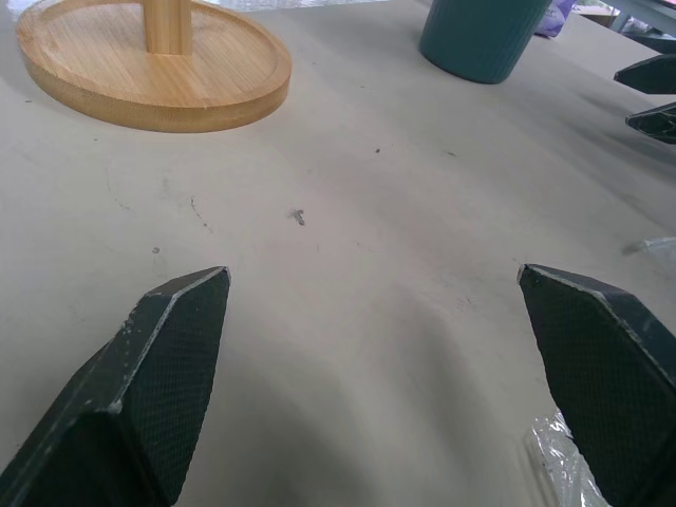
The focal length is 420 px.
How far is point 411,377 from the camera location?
12.4 cm

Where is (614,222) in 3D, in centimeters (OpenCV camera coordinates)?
(14.2, -1.7, 21.2)

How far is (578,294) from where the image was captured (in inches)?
3.05

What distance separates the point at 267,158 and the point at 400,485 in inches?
5.37

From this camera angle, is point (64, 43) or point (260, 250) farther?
point (64, 43)

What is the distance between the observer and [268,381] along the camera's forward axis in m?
0.11

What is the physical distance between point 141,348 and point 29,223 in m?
0.10

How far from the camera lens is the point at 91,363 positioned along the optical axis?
0.06 metres

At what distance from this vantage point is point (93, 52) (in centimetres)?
19.2

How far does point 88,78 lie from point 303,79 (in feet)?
0.37

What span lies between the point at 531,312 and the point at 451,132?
0.17 metres

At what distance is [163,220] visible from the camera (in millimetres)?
144

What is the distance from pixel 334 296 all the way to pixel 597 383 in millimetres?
82

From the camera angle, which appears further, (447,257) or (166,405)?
(447,257)

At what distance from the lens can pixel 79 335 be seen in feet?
0.36

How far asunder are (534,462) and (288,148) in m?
0.15

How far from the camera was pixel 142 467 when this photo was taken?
0.06 metres

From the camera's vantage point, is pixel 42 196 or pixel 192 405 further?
pixel 42 196

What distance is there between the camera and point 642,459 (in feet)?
0.20

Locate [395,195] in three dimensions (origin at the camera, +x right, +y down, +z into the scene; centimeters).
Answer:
(2.5, -2.7, 18.6)

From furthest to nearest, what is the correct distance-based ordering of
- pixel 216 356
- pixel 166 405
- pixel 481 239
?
1. pixel 481 239
2. pixel 216 356
3. pixel 166 405

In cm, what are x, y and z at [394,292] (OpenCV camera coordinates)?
(1.9, 1.3, 14.6)

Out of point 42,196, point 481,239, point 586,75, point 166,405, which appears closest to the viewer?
point 166,405
